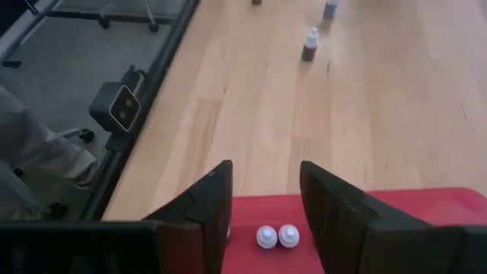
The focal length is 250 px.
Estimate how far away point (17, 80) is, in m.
1.58
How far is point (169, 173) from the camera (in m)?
0.28
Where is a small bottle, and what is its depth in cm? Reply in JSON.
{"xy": [310, 48], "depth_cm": 34.4}
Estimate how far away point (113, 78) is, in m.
1.54
